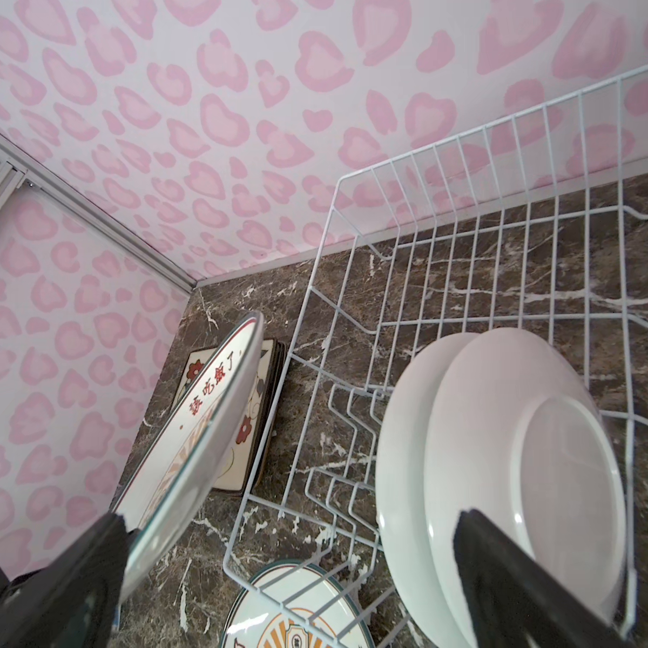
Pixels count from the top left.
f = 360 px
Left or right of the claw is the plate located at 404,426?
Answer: right
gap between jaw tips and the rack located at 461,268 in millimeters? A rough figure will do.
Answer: 431
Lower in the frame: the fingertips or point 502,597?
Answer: point 502,597
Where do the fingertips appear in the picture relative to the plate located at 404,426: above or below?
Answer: below
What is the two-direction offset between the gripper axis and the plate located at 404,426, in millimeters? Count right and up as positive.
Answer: [72, -61]
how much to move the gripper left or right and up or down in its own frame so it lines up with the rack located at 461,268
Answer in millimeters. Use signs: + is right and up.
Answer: [220, -56]
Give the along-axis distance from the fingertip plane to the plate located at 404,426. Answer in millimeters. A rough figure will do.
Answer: 106
